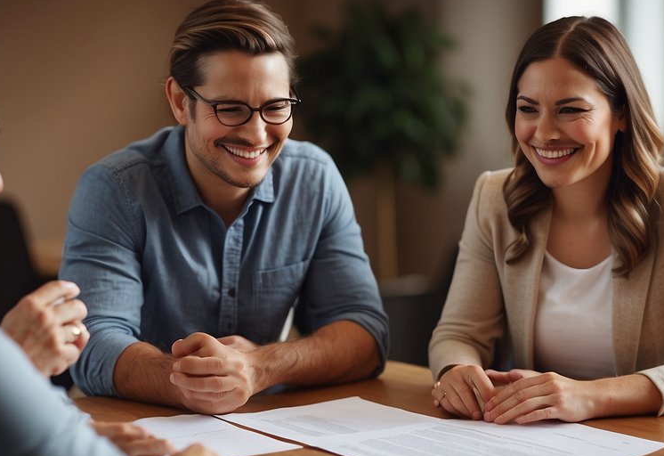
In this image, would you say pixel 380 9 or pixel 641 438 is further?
pixel 380 9

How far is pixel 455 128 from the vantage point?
5.49 metres

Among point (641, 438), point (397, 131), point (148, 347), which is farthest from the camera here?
point (397, 131)

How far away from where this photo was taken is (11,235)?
370 cm

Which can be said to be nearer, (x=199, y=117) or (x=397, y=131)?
(x=199, y=117)

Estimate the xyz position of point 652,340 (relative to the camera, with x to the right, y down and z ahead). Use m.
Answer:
(0.63, 0.22, 1.99)

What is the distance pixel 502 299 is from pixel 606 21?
2.05ft

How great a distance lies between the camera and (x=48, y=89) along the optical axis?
211 inches

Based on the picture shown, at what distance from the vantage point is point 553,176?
2.05 meters

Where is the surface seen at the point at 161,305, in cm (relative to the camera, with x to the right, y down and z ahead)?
(-36, 17, 218)

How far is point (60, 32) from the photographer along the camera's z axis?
17.6 ft

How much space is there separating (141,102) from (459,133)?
175 cm

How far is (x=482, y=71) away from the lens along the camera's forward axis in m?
5.54

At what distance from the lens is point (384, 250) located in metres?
5.93

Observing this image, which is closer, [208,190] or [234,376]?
[234,376]

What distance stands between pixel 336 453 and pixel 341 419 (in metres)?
0.22

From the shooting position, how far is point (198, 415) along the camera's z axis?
5.98ft

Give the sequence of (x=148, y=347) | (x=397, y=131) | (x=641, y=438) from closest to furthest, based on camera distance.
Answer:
(x=641, y=438) < (x=148, y=347) < (x=397, y=131)

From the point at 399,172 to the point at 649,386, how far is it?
369 cm

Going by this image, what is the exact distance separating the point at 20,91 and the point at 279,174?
3.38m

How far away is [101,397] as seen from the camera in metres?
1.98

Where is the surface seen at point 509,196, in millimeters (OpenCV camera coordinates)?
(381, -68, 2179)

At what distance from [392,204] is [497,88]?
2.86 ft
